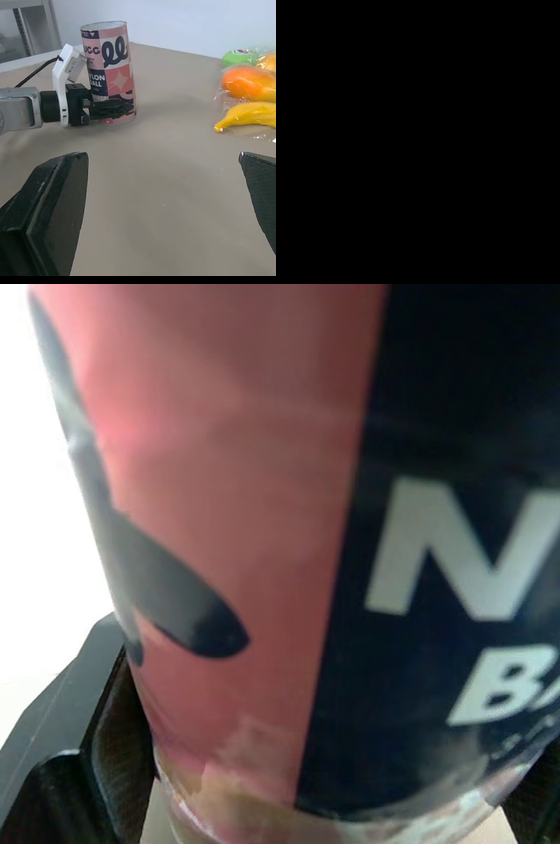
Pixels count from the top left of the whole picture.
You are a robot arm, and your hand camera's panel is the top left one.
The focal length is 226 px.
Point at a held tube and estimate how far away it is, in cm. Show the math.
Pixel: (108, 72)
Endpoints: (88, 75), (131, 69)
Apparent size = √((131 - 88)² + (75 - 69)²) = 43 px
Physical size ≈ 6.7 cm
Distance = focal length × physical size / apparent size = 226 × 6.7 / 43 = 35.2 cm
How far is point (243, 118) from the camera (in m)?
0.344
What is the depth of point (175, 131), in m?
0.347
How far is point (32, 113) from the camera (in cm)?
31.7
